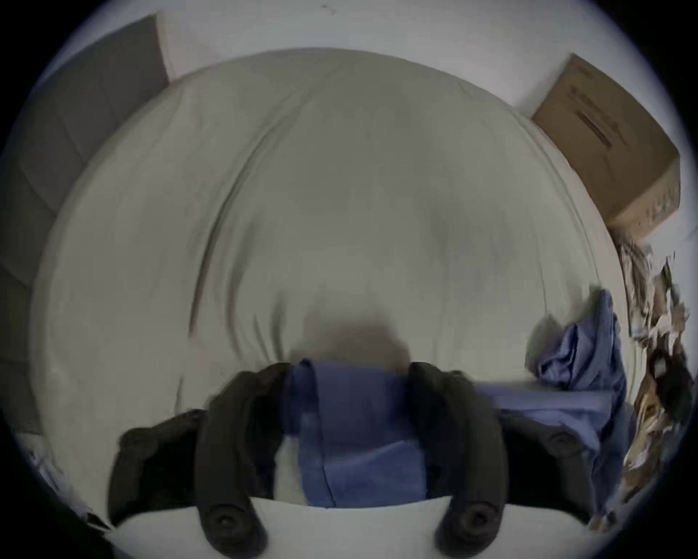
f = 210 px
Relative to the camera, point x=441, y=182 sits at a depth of 6 inches.
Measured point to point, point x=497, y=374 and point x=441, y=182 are 6 inches apart.
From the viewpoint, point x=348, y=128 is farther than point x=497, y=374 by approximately 3 inches.
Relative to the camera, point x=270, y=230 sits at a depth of 5 inches.
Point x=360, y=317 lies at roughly 4 inches from the camera.
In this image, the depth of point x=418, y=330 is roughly 4 inches.
